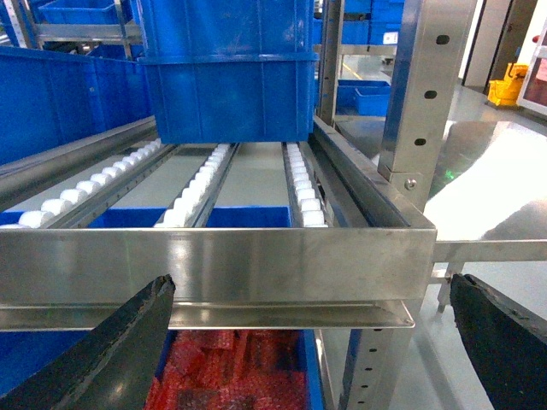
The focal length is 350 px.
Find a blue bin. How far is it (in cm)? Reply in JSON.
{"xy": [211, 98], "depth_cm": 67.9}
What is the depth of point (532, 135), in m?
0.908
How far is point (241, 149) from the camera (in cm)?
81.9
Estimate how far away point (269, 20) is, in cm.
62.3
